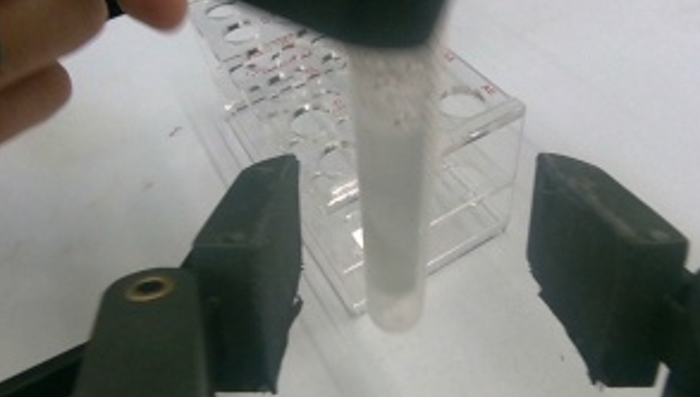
The surface at 134,65 sits 34.7 centimeters from the camera.
The surface at 579,39 sits 31.0 centimeters from the camera.
The surface at 354,273 lies at roughly 22.3 centimeters from the camera.
The camera's distance to the surface at 139,120 comes out to 31.0 centimeters.
